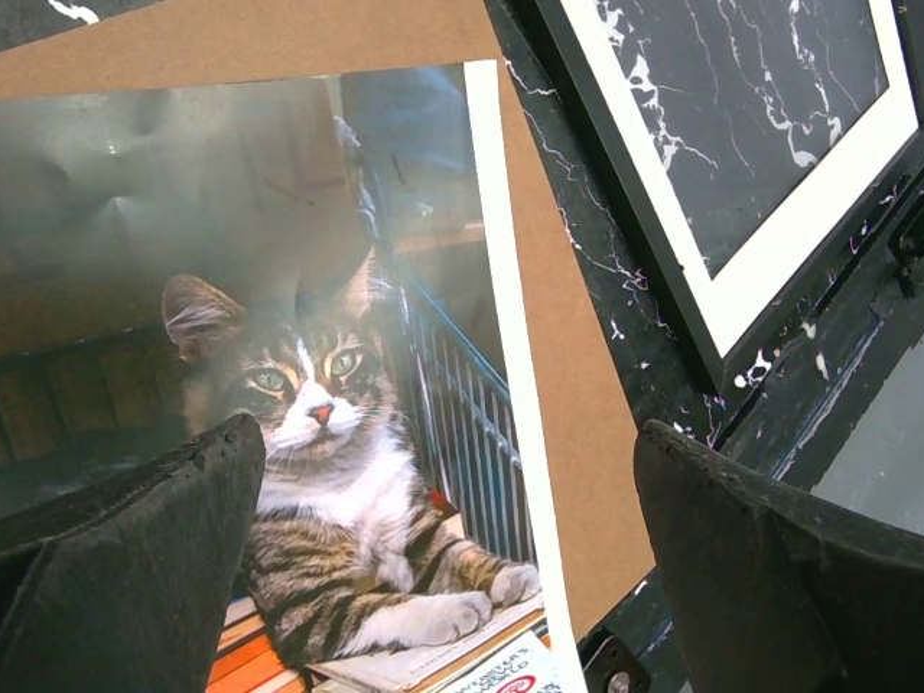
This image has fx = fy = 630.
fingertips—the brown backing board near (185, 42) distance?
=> around 20 cm
